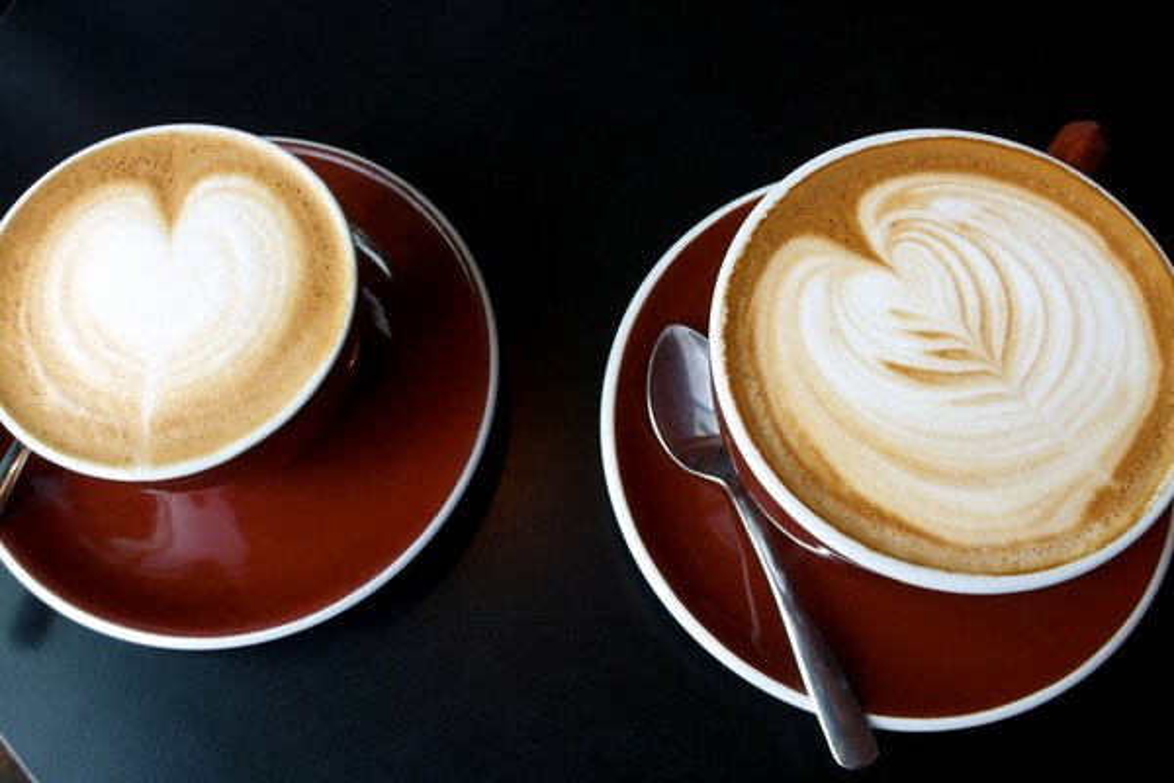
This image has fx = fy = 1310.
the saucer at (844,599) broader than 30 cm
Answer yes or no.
no

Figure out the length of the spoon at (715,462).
13.4 cm

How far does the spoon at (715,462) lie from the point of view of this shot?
37.1 cm

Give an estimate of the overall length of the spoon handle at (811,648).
8.2 cm

